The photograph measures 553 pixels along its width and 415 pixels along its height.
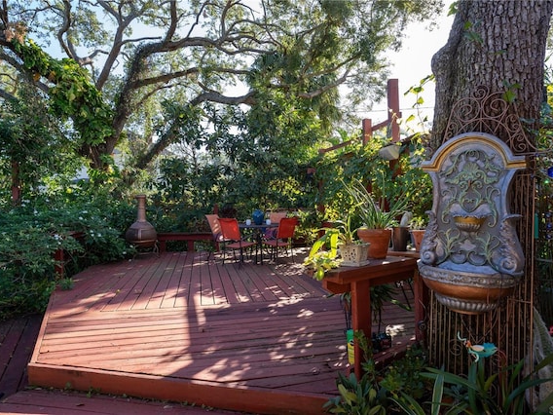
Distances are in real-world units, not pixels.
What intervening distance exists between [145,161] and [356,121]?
7.91 meters

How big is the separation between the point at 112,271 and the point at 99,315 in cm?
221

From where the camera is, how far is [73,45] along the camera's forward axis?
12.0 metres

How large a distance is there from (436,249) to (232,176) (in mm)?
6108

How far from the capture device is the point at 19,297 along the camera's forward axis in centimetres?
399

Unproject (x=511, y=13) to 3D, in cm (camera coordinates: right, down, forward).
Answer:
(118, -98, 183)

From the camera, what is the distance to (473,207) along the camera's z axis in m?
1.79

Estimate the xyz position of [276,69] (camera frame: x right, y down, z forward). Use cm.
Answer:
(-1, -363, 964)

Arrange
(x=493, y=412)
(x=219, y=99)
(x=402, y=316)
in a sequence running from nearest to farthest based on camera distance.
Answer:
1. (x=493, y=412)
2. (x=402, y=316)
3. (x=219, y=99)

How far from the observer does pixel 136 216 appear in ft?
22.7

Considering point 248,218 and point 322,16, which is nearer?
point 248,218

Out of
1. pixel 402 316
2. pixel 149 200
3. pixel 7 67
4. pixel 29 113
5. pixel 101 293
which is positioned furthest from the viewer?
pixel 7 67

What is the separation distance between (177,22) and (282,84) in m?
3.87

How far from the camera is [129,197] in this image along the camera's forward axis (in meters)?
8.21

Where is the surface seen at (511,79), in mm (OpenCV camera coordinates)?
(1192, -649, 1842)

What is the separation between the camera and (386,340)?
89.3 inches

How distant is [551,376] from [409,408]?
0.67 metres

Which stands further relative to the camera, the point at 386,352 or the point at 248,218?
the point at 248,218

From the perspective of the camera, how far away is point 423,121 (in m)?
2.36

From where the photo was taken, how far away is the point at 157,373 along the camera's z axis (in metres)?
2.30

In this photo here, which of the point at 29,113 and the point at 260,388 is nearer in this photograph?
the point at 260,388

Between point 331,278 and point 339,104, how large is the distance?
1200 centimetres

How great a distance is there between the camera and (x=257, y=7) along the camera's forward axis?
34.3 ft
